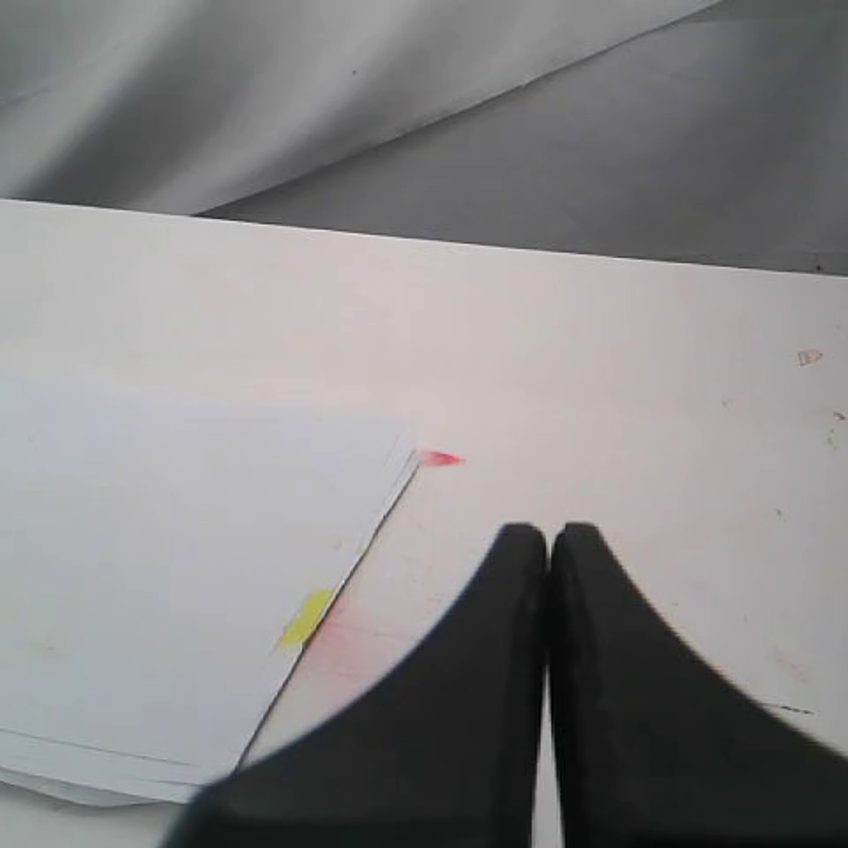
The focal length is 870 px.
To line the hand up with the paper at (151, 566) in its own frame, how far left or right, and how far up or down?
16.8cm to the left, 13.4cm down

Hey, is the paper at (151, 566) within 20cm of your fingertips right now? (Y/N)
N

